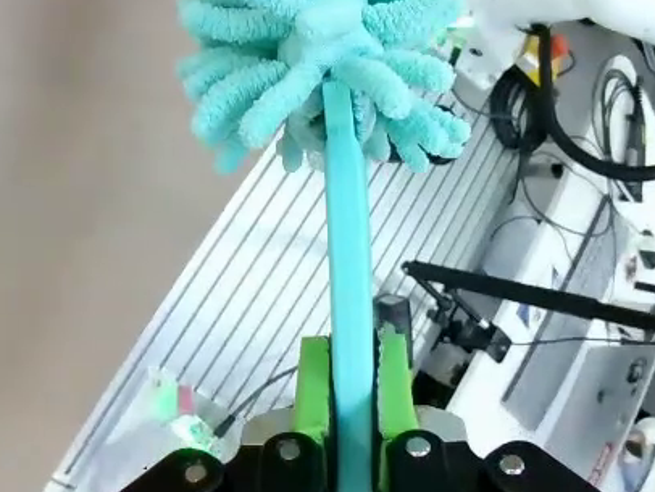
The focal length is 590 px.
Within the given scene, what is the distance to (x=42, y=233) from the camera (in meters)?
0.47

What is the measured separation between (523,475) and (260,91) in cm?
10.1

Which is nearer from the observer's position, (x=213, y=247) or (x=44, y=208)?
(x=44, y=208)

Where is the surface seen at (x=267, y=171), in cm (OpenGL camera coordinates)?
(-7.7, 9.5, -74.1)

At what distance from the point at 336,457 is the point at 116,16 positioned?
469mm

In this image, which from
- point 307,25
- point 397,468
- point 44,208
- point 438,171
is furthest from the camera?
point 438,171

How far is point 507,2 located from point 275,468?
0.79 m

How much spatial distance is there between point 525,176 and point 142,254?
2.431 feet

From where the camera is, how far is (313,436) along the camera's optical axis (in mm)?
111

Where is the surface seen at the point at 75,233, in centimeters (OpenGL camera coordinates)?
(-22.2, 1.0, -48.3)

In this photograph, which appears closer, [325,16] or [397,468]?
[397,468]

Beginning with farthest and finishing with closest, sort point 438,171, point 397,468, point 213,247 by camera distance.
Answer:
point 438,171, point 213,247, point 397,468

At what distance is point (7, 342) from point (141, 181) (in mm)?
192

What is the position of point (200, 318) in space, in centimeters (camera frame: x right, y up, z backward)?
(-15.7, -9.2, -71.6)

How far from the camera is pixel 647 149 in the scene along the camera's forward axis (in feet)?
3.59

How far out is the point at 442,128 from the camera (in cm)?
15.3

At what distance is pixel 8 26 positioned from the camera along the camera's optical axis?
1.371ft

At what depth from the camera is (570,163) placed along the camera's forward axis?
3.163 feet

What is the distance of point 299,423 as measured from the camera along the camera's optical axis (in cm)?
11.5

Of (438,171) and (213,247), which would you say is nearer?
(213,247)

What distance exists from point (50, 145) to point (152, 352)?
0.32 metres

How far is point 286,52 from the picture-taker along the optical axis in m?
0.14

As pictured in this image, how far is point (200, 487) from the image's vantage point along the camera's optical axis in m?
0.09
